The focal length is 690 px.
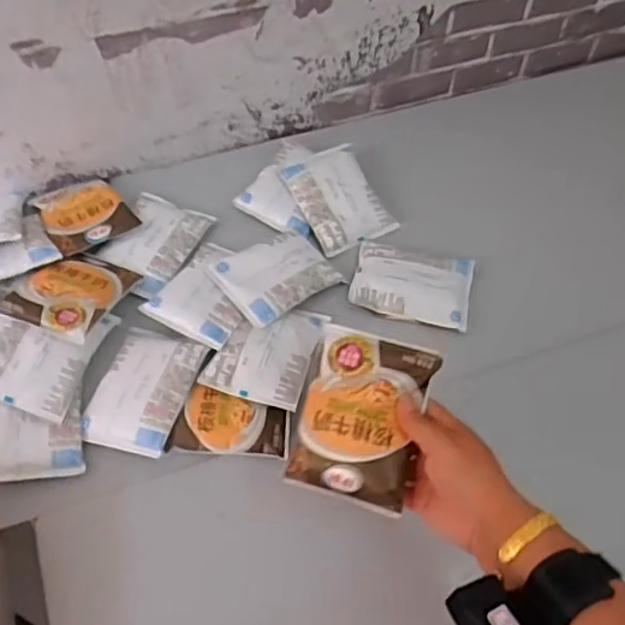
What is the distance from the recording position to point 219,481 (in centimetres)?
63.4

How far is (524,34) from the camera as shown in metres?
0.922

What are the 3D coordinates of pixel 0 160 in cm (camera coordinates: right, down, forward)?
(-35.2, -17.2, 78.2)

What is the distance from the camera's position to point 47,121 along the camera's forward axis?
764 millimetres

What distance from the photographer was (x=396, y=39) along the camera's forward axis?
84.7cm

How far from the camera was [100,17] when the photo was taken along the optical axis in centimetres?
69.0

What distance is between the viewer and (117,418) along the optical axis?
662 millimetres

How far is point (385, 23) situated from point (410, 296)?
334 mm

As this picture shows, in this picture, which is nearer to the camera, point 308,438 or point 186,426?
point 308,438

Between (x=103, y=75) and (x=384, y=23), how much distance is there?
331 millimetres

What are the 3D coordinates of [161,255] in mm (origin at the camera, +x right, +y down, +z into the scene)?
(-169, -64, 774)

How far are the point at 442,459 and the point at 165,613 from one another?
27.0 centimetres

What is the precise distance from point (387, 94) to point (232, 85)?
221 mm

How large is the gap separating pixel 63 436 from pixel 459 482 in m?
0.379

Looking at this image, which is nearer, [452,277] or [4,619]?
[4,619]

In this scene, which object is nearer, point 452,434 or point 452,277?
point 452,434

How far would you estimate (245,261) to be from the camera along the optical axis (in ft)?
2.475

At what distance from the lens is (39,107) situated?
0.745m

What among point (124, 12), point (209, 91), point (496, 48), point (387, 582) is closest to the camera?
point (387, 582)

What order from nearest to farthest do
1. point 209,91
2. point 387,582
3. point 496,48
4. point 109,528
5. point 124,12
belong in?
point 387,582 → point 109,528 → point 124,12 → point 209,91 → point 496,48

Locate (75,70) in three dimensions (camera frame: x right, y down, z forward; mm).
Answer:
(-248, -253, 725)

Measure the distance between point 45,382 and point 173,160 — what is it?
342 millimetres

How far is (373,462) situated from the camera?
52.1cm
